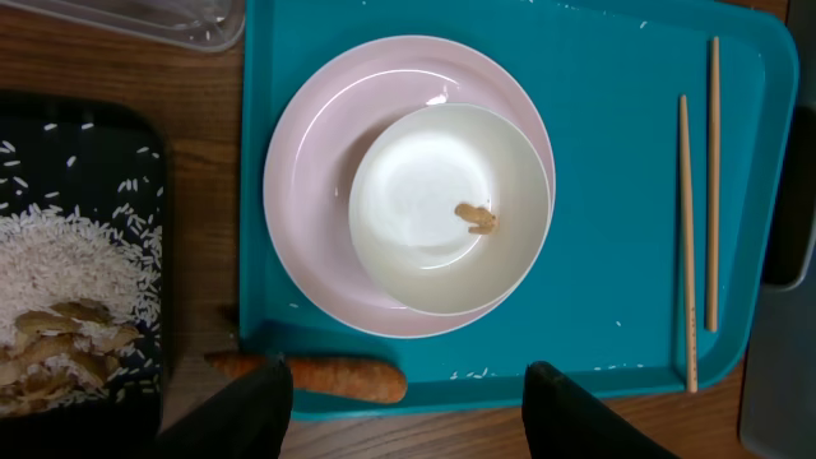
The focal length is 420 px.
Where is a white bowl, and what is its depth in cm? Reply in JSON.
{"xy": [451, 157], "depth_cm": 27.0}
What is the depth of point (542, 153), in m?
0.275
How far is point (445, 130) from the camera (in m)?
0.255
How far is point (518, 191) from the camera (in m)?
0.264
